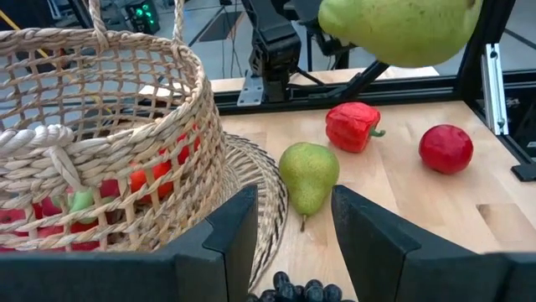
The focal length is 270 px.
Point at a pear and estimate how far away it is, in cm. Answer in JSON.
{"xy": [310, 168], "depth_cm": 33.8}
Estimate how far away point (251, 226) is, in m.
0.089
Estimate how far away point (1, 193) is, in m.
0.191
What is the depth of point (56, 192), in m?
0.190
